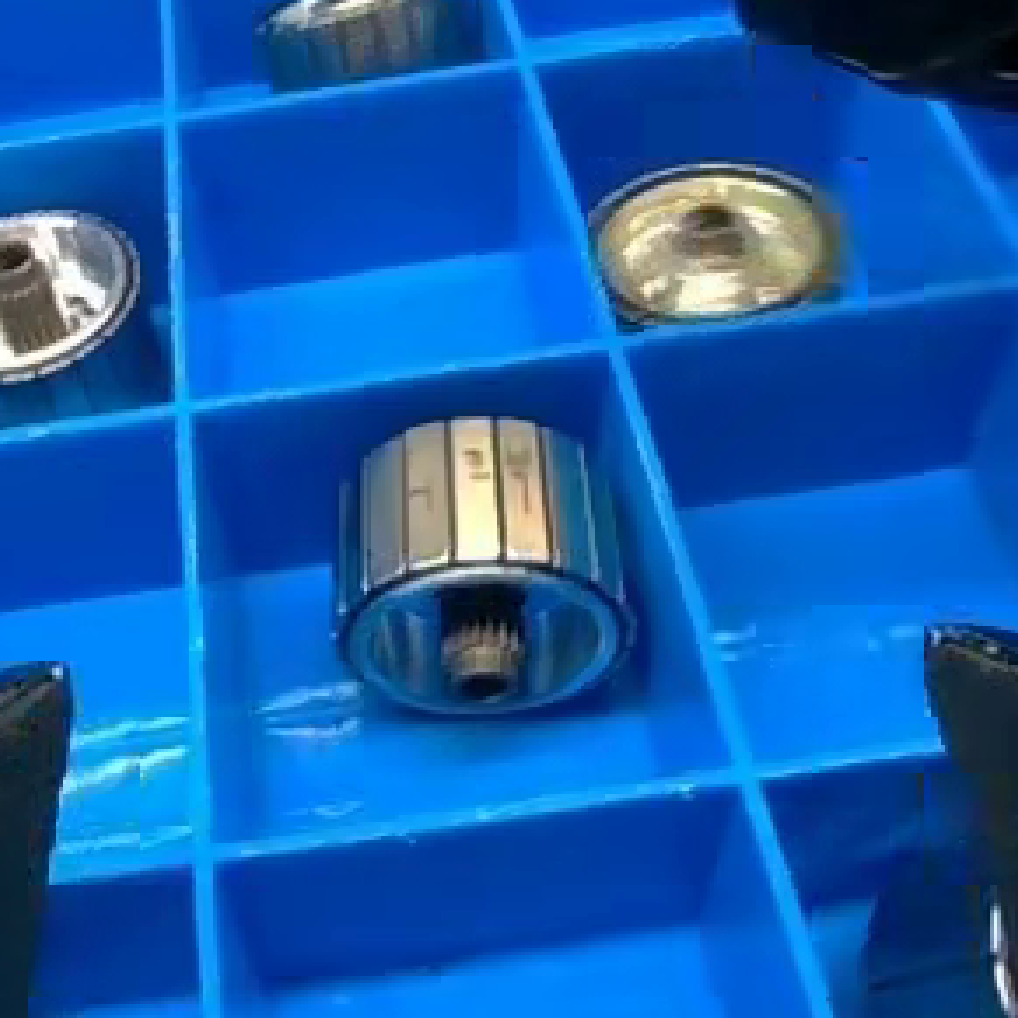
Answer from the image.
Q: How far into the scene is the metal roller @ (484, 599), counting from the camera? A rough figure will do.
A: roughly 15 centimetres
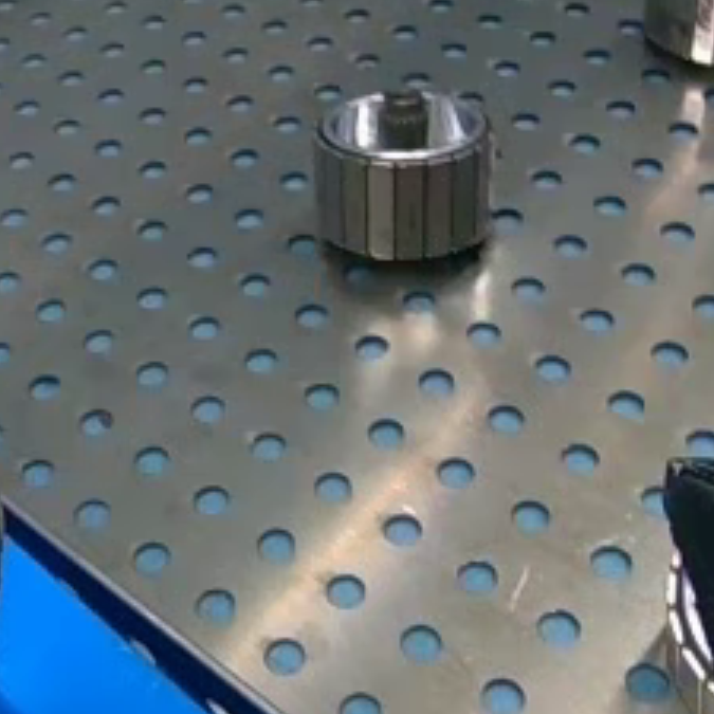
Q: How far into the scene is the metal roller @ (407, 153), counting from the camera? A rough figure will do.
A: roughly 25 centimetres
